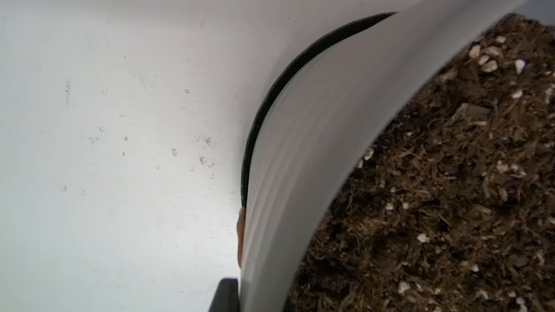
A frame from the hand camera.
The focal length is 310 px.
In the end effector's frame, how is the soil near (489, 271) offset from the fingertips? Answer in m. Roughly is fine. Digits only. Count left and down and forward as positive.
-0.10, 0.02, 0.02
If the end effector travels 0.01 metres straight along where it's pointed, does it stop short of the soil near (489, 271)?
Yes
